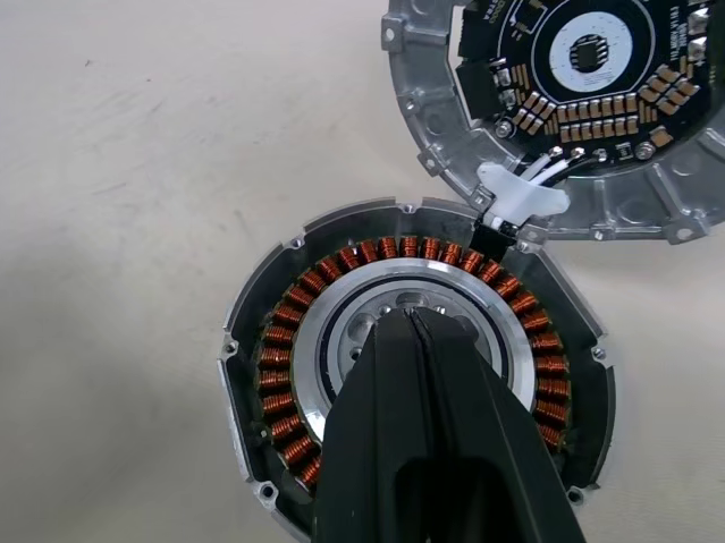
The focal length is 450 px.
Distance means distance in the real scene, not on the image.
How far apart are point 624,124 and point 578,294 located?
4.2 cm

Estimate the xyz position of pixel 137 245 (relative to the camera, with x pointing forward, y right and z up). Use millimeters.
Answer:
(158, -80, 9)

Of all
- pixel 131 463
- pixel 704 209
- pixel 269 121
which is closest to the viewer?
pixel 704 209

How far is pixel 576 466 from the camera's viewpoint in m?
0.098

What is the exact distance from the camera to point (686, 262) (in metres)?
0.157

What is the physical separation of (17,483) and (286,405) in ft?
0.256

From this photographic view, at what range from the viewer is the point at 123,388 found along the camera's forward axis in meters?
0.130

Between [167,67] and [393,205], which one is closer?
[393,205]

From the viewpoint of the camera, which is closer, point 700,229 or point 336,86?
point 700,229

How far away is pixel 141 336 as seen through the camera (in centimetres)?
13.9

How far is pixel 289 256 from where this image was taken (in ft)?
0.409

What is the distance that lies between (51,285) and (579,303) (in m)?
0.164

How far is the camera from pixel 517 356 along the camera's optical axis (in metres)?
0.112

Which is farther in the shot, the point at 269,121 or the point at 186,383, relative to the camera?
the point at 269,121

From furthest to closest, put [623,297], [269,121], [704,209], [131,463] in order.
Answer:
[269,121] → [623,297] → [131,463] → [704,209]

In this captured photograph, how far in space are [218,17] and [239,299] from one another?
197 millimetres

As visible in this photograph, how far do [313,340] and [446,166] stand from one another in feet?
0.197

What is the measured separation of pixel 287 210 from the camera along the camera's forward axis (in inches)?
6.57

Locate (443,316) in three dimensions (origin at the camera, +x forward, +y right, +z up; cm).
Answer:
(9.6, 1.7, -1.0)

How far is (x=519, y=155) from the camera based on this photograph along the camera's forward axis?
0.116 metres

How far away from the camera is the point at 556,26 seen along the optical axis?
9.6 cm

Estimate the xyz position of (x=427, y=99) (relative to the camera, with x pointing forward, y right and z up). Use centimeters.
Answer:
(11.6, 1.7, 4.4)

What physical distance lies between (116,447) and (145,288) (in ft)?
0.167
